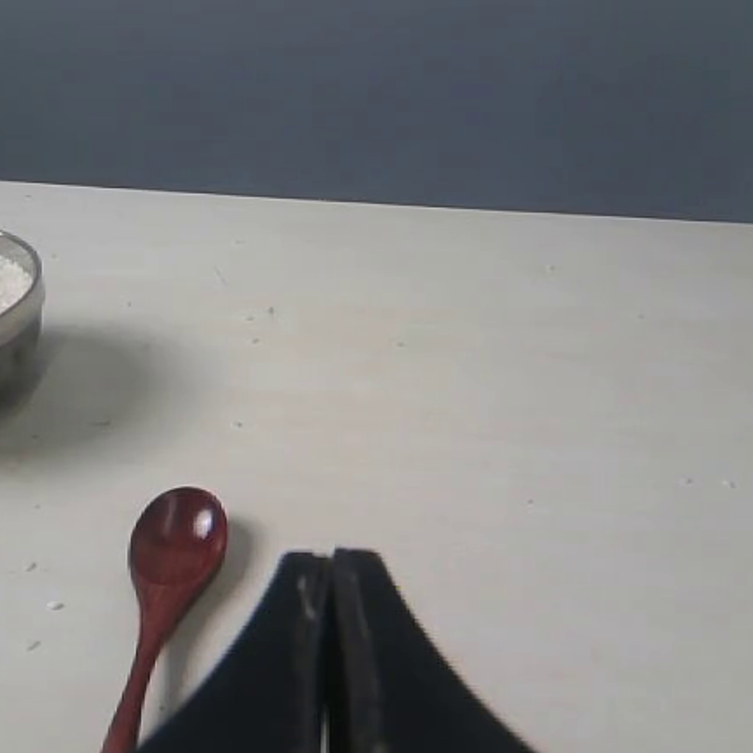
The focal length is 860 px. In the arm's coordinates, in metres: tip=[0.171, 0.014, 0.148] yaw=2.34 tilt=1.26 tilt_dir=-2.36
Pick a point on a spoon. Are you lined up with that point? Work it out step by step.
Spoon: at (169, 555)
Where the gripper would land if lowered vertically: below the image
Gap right in the image: about -0.064 m
Gap up in the image: about 0.152 m
Image right, in the arm's axes = (cos(yaw), sin(yaw)) = (cos(2.34), sin(2.34)) = (-0.696, 0.718)
Image up, in the arm's axes = (-sin(yaw), cos(yaw)) = (-0.718, -0.696)
Move = gap right * image right + gap up * image up = -0.064 * (-0.696, 0.718) + 0.152 * (-0.718, -0.696) = (-0.065, -0.152) m
Target = tip + move = (0.171, 0.014) + (-0.065, -0.152) = (0.106, -0.138) m
Length of the move = sqrt((-0.065)^2 + (-0.152)^2) = 0.165 m
Lined up (within 0.02 m)? 0.165 >= 0.02, so no
